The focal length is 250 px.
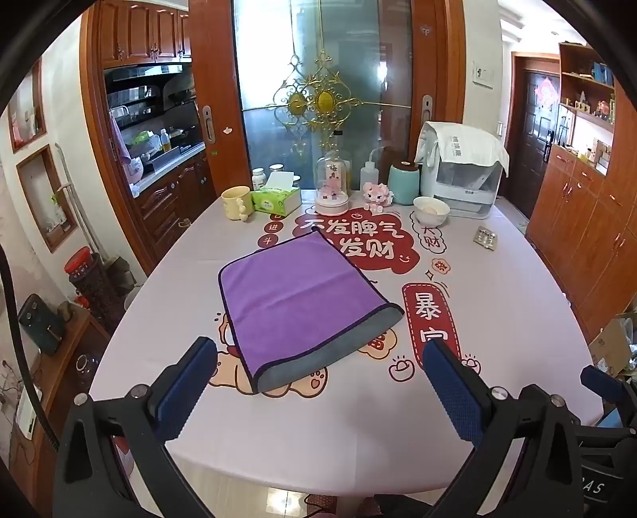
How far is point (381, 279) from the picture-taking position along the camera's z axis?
528 mm

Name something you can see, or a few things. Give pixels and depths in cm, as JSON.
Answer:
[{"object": "white bowl", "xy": [431, 210], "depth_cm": 66.3}, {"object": "pink printed tablecloth", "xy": [498, 303], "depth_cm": 44.6}, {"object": "teal jar", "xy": [404, 183], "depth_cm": 73.2}, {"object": "blister pack", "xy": [486, 238], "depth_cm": 62.1}, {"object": "tissue box", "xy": [277, 199], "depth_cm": 71.5}, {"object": "pink toy", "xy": [376, 195], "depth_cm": 72.6}]

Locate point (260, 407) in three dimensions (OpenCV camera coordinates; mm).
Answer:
(-87, 211, 330)

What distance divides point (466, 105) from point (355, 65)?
0.41m

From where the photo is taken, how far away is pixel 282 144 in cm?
83.7

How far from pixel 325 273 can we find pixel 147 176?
1560 mm

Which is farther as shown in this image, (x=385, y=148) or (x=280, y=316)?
(x=385, y=148)

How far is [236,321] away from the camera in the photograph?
17.68 inches

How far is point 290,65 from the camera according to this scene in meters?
0.63

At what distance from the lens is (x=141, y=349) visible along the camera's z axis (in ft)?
1.30

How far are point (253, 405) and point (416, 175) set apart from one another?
2.538 ft

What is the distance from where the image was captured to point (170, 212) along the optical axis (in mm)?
1529

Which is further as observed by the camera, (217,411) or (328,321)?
(328,321)

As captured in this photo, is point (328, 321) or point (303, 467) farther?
point (328, 321)

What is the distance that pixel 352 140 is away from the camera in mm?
788

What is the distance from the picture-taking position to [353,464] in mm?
259

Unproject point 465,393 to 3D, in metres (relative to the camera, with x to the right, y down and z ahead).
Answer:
(0.053, 0.044, 0.068)

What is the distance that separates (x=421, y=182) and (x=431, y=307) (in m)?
0.51
